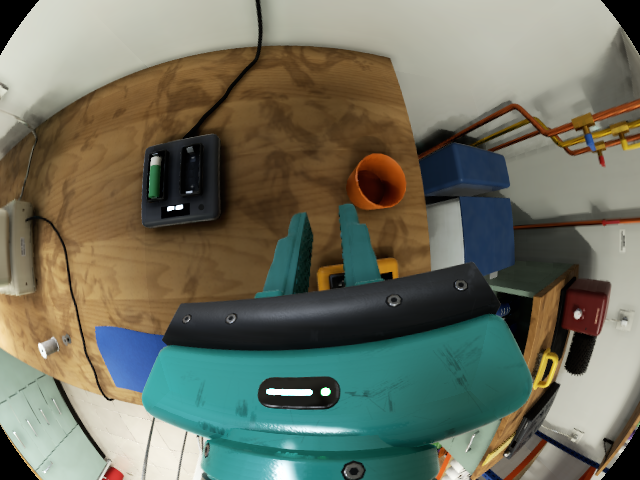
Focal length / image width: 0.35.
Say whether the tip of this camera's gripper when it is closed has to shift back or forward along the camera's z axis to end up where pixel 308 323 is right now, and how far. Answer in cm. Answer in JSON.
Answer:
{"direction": "back", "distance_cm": 9.4}

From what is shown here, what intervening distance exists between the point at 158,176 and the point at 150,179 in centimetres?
1.1

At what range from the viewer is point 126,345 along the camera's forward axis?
0.729 feet

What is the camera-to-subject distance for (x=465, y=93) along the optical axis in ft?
1.322

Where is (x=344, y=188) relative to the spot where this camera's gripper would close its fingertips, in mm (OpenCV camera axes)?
(29, -56, 140)

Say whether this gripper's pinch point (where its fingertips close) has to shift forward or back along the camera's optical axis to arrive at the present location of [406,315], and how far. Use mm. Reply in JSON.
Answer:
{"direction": "back", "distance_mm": 100}

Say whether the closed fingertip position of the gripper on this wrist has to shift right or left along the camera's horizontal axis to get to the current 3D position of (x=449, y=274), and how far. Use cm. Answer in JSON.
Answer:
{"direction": "right", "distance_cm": 3.5}

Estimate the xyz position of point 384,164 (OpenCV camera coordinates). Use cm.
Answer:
(8.3, -9.8, 26.9)

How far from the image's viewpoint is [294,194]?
27.9 centimetres

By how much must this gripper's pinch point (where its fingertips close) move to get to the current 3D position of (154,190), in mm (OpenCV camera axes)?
(-193, -44, 49)

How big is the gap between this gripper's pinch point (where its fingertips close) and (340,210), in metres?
0.018

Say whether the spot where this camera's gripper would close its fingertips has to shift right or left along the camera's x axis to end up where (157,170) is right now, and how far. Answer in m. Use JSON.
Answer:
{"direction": "left", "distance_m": 0.194}

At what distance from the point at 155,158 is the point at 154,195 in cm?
4.6

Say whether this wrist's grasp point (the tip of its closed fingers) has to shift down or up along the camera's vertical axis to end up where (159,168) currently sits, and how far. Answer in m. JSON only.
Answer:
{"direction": "up", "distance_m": 0.072}

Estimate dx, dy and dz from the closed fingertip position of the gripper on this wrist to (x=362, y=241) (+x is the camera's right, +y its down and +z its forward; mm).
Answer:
(17, 14, -47)

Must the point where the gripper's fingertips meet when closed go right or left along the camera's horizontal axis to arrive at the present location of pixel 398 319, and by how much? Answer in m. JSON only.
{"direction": "right", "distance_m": 0.016}

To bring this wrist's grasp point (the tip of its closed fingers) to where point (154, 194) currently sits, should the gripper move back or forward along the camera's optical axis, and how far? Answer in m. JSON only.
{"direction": "forward", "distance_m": 0.050}

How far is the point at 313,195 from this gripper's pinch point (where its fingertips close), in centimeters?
14.0

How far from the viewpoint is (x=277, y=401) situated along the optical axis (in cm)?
3.9
